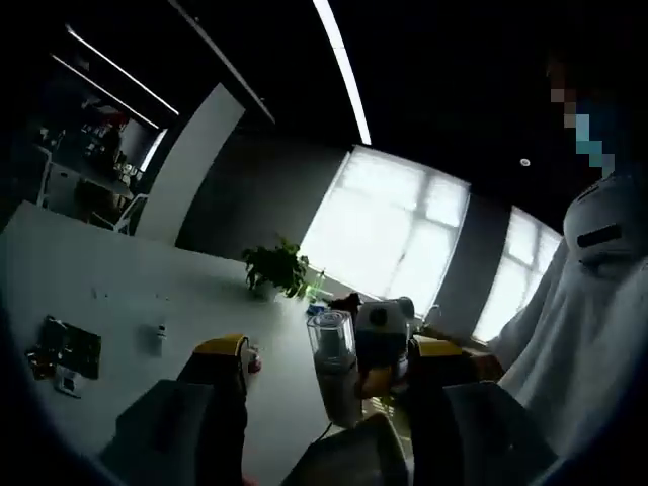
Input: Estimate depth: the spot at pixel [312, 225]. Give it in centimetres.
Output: Approximately 280.4 centimetres.
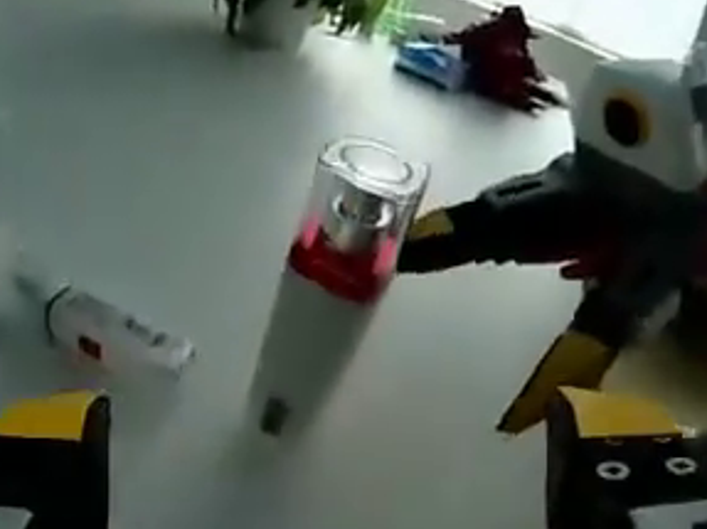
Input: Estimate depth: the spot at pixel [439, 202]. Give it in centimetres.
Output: Approximately 57.1 centimetres.
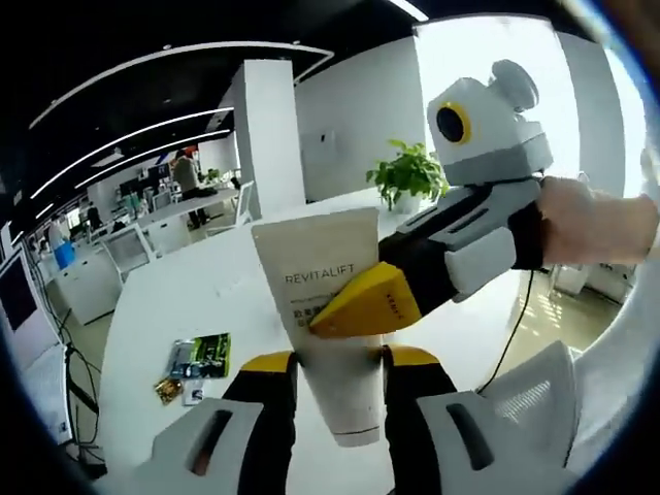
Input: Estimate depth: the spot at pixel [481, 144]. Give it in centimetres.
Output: Approximately 8.8 centimetres.
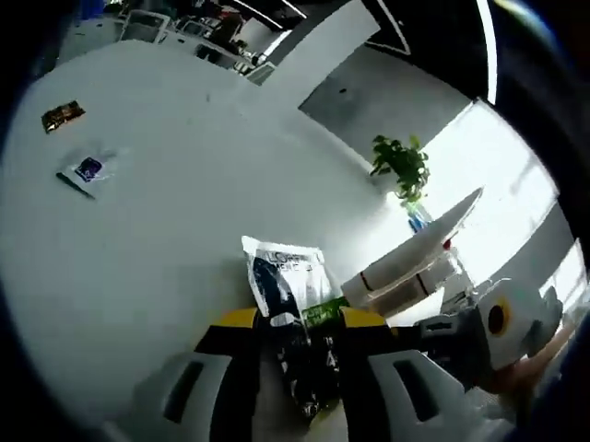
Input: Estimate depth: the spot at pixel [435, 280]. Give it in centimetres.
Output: Approximately 15.3 centimetres.
